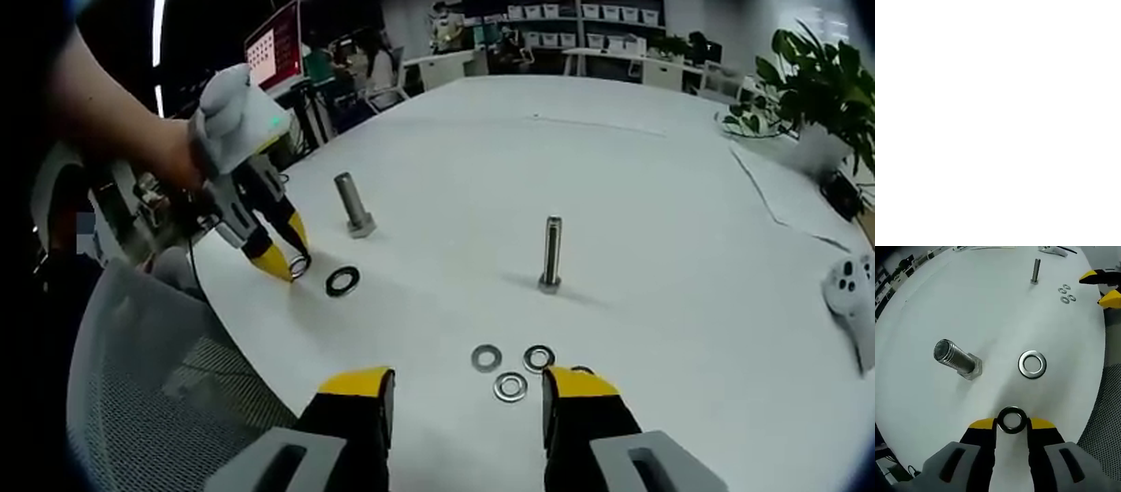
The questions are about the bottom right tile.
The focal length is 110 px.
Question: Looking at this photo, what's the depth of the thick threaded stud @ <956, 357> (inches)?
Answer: 3.5

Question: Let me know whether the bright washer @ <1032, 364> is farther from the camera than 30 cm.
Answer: No.

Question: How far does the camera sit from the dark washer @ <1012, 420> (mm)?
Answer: 121

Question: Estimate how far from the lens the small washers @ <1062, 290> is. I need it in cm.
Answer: 15.3

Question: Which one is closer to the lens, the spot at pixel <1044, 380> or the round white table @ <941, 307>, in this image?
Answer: spot at pixel <1044, 380>

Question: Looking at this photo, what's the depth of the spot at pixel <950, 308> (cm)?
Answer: 17.2

